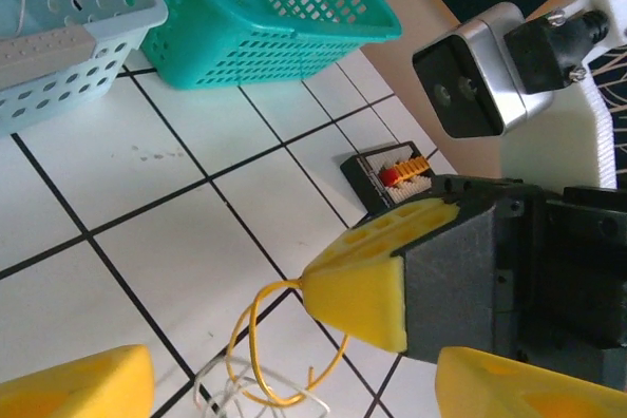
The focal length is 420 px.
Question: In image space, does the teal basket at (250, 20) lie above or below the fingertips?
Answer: above

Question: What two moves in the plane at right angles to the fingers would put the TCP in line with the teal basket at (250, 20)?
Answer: 2.4 cm left; 6.6 cm up

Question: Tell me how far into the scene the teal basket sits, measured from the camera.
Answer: 24.2 cm

